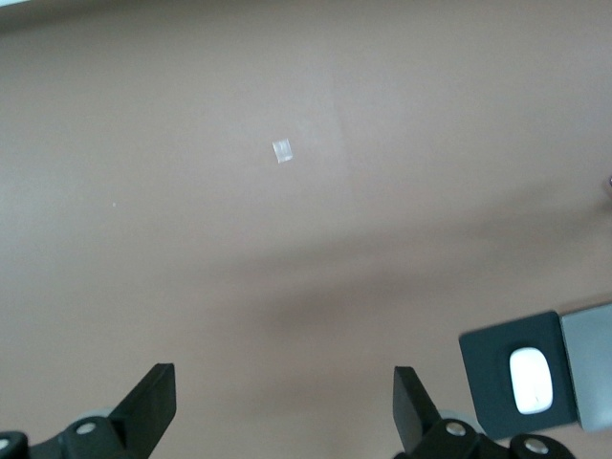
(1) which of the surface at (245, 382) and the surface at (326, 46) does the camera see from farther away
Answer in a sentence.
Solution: It's the surface at (245, 382).
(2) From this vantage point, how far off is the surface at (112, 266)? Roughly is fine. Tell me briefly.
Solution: 24 inches or so.
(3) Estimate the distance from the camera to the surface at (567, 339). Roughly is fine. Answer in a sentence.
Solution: The surface at (567, 339) sits about 23 inches away.
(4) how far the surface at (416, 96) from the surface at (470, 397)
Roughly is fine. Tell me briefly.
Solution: About 20 inches apart.
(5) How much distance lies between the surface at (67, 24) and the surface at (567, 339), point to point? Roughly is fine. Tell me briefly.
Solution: Somewhere around 36 inches.
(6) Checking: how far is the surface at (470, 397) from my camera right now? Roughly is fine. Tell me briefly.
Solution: 24 inches.
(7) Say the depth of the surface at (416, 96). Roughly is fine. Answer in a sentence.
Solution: Its depth is about 22 inches.
